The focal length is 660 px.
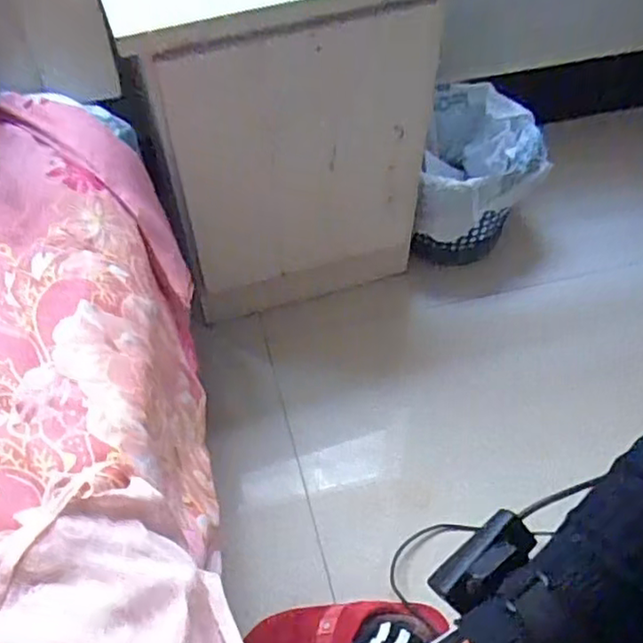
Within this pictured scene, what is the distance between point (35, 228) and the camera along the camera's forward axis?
675 millimetres

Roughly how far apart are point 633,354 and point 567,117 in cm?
58.8

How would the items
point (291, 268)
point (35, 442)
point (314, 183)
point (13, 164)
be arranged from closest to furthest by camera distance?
point (35, 442) < point (13, 164) < point (314, 183) < point (291, 268)

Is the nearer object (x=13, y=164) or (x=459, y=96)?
(x=13, y=164)

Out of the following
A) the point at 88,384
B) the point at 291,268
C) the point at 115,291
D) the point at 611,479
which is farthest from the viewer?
the point at 291,268

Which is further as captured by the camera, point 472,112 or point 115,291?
point 472,112

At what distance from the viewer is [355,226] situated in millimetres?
1085

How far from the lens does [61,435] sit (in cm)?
52.8

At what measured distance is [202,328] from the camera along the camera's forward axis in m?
1.130

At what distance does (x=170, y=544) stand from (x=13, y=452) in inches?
5.72

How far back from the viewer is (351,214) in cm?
106.3

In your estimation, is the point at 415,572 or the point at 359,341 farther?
the point at 359,341

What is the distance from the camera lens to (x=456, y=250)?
1183 mm

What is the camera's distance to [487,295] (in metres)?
1.219

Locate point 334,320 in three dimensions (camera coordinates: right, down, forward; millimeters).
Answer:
(22, 2, 1188)

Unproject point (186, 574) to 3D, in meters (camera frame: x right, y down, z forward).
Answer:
(-0.105, 0.196, 0.485)

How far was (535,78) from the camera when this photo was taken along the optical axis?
143.2 cm

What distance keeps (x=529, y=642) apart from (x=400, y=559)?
1.718 feet

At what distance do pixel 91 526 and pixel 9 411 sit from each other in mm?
141

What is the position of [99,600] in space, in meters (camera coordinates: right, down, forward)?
(-0.157, 0.197, 0.438)

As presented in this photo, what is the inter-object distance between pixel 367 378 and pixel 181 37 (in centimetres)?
65.7

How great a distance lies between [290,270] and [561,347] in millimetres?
521

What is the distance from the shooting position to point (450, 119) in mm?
1206
